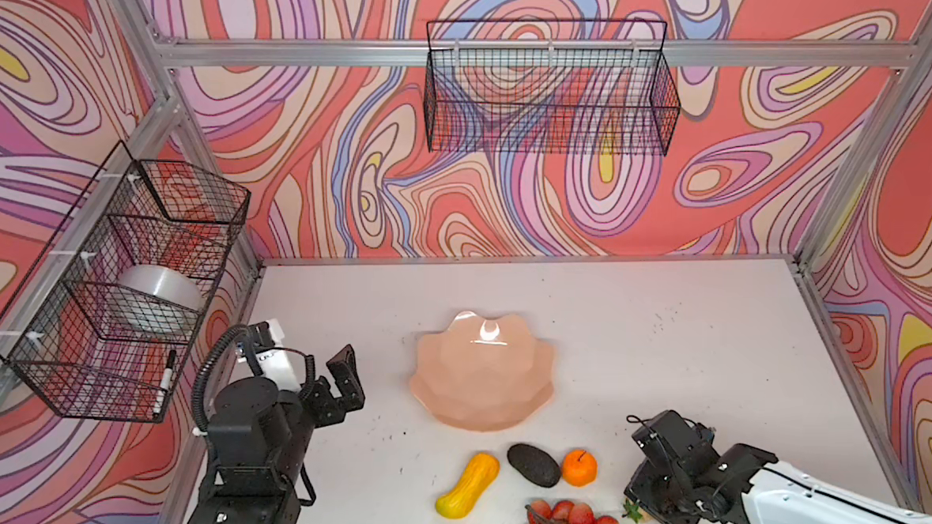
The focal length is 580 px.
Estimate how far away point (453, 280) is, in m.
1.256
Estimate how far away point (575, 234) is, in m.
1.240
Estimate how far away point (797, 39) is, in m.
0.941
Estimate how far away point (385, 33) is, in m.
0.923
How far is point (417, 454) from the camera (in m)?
0.954
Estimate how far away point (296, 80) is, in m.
0.976
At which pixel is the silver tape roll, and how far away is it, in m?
(165, 280), 0.761 m
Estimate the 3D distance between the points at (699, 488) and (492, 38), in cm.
74.4
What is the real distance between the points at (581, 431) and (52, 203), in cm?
81.4
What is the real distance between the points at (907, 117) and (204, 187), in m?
1.142
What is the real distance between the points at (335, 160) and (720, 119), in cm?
71.5
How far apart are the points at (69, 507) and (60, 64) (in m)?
0.569
